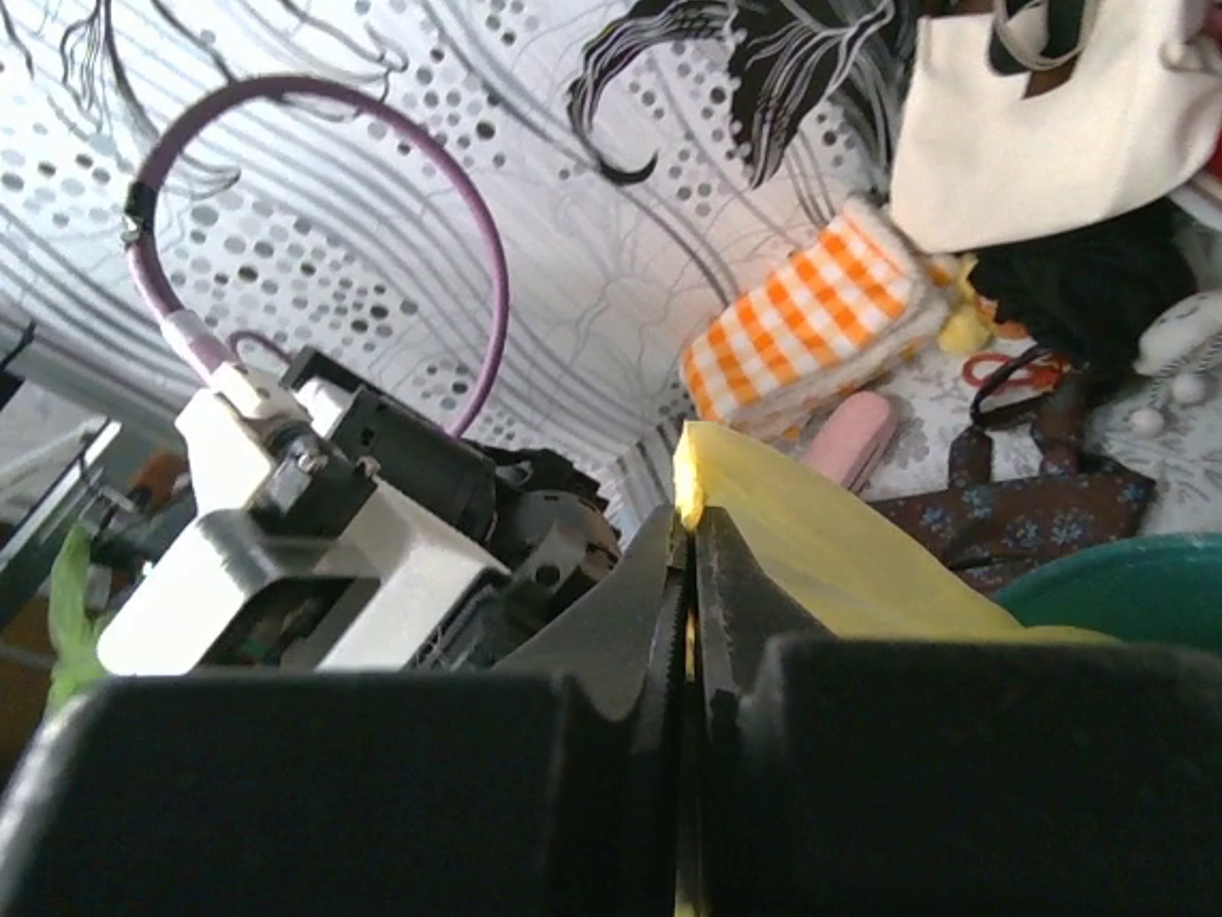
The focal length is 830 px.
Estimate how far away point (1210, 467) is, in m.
0.589
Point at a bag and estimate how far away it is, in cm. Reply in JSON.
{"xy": [998, 163], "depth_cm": 70.2}
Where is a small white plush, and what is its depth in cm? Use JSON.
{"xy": [1203, 328], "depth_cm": 60.4}
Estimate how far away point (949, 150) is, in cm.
73.6
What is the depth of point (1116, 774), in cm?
3.2
